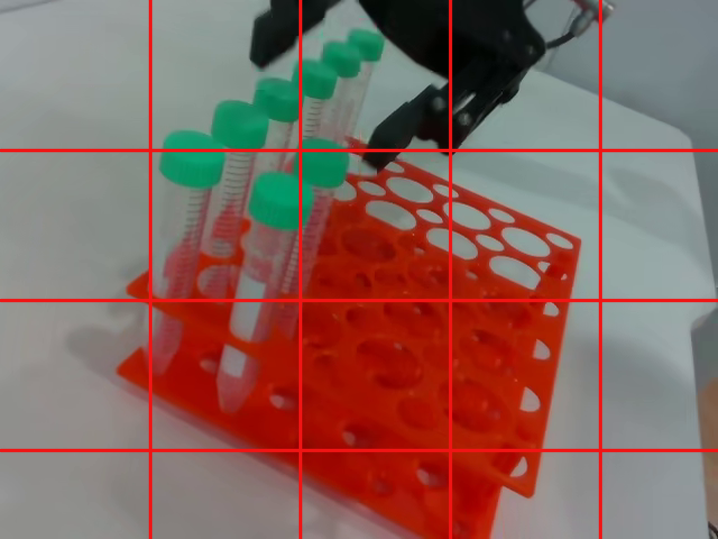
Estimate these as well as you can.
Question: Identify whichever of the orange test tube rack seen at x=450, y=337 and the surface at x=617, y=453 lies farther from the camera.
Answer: the surface at x=617, y=453

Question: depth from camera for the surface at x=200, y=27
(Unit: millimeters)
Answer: 640 mm

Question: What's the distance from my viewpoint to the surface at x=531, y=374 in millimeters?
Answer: 299 mm

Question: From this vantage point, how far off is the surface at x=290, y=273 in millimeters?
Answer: 281 mm

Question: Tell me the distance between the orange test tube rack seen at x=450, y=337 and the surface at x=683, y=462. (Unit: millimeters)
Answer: 158 mm

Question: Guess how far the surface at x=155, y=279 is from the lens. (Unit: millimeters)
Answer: 262 mm

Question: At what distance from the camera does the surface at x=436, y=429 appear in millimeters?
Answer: 253 mm

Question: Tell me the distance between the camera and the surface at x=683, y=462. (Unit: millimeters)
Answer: 361 mm

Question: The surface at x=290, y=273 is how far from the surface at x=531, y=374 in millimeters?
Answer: 114 mm

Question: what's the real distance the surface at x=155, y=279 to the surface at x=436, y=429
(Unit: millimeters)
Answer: 120 mm

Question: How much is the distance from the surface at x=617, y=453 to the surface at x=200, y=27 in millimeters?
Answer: 512 mm

